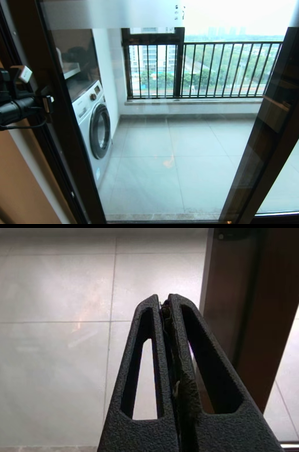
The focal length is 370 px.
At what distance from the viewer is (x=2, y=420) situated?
1.221m

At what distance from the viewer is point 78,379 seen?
52.99 inches

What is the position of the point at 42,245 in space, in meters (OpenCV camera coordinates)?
(-0.584, -0.521, 1.988)

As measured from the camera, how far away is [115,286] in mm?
1753

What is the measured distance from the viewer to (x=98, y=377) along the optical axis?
1.353 metres

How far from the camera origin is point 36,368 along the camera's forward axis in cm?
137.9

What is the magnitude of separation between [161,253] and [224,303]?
4.521ft

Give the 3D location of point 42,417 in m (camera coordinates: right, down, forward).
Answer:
(-0.352, 0.255, 1.232)

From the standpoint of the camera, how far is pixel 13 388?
1.313m

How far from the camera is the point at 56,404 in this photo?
4.160 ft

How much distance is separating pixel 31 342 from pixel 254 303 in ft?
3.541

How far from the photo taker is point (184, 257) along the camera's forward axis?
6.319 feet

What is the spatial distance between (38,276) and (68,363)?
0.617m

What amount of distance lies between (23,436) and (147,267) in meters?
1.039

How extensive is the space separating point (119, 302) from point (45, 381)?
1.739 ft

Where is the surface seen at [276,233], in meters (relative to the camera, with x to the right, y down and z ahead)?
(0.179, -0.151, 0.521)

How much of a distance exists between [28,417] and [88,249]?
1.049 meters

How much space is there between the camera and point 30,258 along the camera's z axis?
1.914 m
